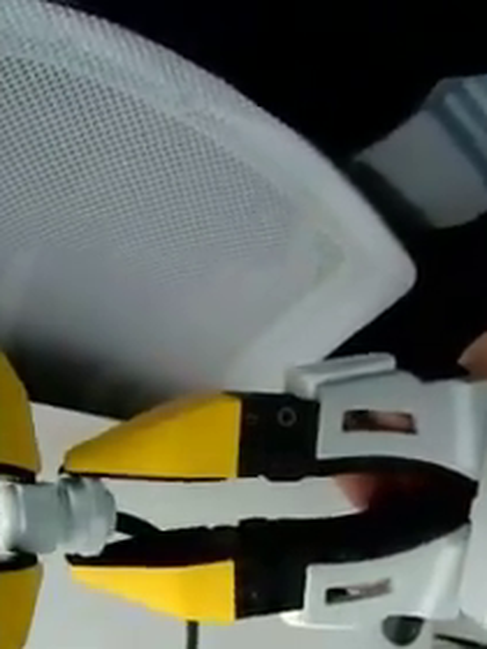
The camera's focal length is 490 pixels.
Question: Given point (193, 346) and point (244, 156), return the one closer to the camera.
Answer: Point (244, 156).

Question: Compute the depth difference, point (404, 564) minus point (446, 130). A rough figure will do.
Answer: About -52 inches.

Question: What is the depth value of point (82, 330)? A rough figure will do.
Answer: About 13 inches.

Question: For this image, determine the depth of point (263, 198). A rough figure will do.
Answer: About 12 inches.

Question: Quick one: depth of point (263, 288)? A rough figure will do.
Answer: About 13 inches.

